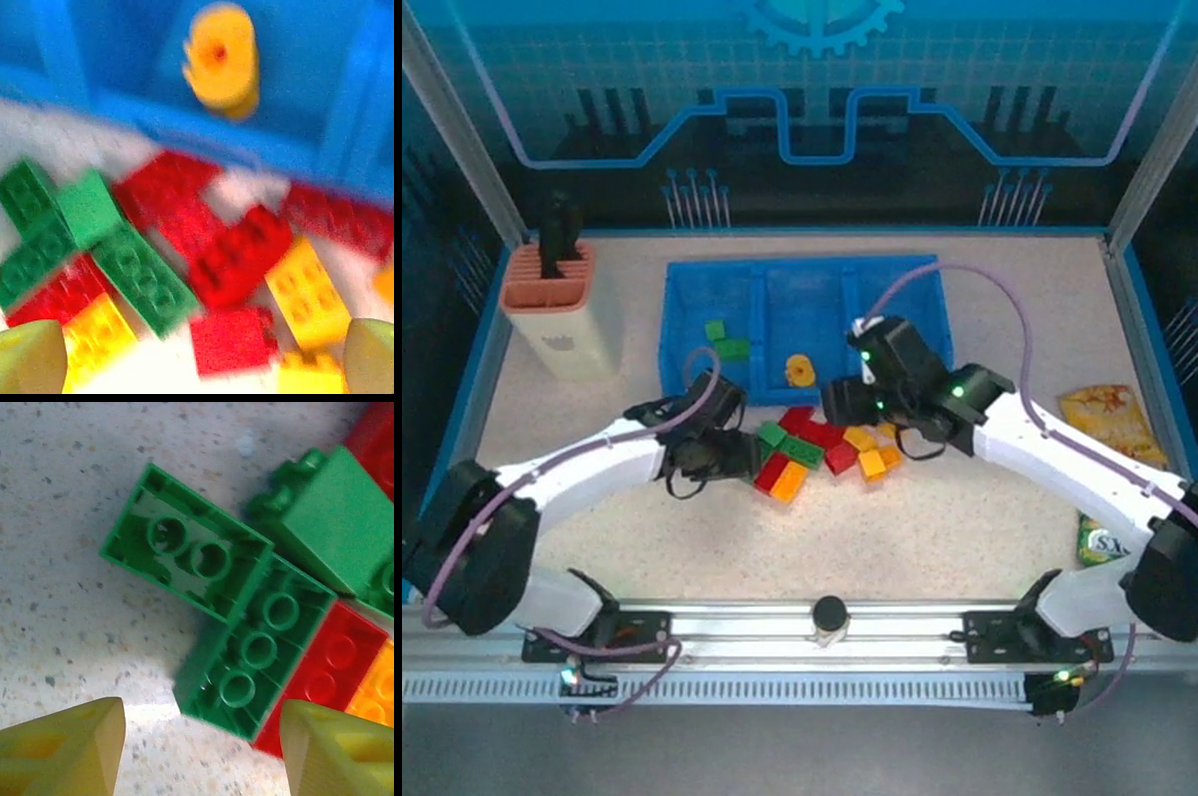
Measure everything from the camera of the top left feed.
Measure the sideways offset of the blue tray at 4,73 from the jaws. Roughly is fine. -> left: 122 mm
How far up or down in the gripper frame must the TCP shift to be aligned with the blue tray at 4,73? Roughly is fine. -> up: 10 mm
